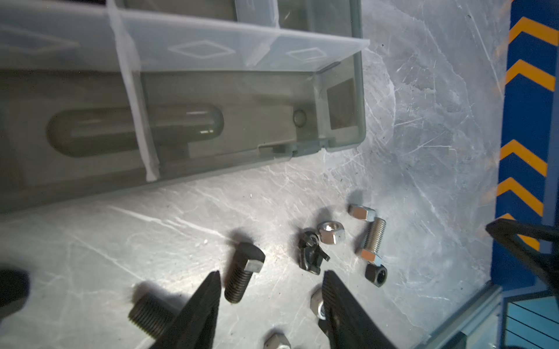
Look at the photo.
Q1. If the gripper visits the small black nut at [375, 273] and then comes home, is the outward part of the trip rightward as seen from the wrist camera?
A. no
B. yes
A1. B.

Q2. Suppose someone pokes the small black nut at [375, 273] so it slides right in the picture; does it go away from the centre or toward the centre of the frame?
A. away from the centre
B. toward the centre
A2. A.

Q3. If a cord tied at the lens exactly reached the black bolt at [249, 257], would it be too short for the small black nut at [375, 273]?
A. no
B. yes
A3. B.

